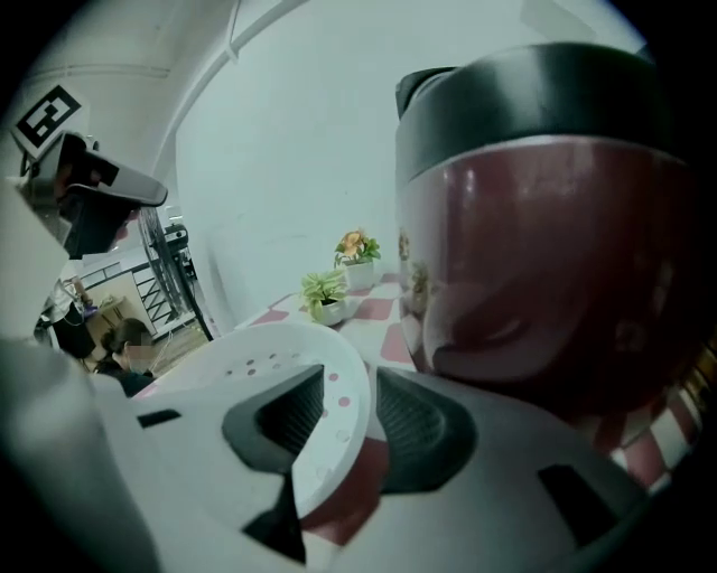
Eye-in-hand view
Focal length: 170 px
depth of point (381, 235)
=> Maybe 48.4 cm.
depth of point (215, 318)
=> Maybe 128.8 cm.
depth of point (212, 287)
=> Maybe 109.1 cm.
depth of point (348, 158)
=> Maybe 43.1 cm.
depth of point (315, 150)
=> Maybe 45.6 cm.
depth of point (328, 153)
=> Maybe 44.6 cm.
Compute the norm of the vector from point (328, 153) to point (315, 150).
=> Around 5.5 cm, point to point.
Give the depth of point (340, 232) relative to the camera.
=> 53.2 cm or so.
